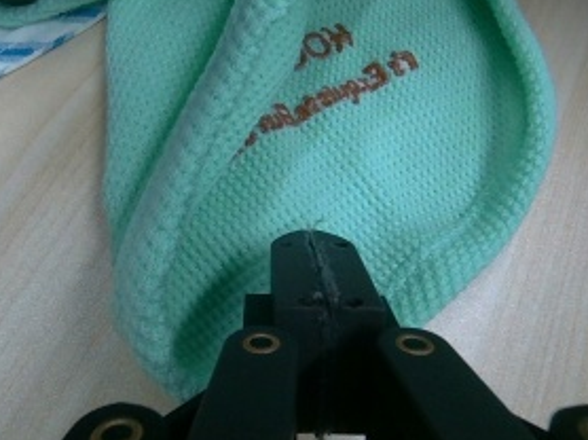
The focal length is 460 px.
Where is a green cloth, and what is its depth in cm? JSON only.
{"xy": [335, 108], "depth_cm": 13.0}
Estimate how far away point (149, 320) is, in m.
0.085
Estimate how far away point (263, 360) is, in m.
0.065
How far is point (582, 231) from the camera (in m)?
0.132
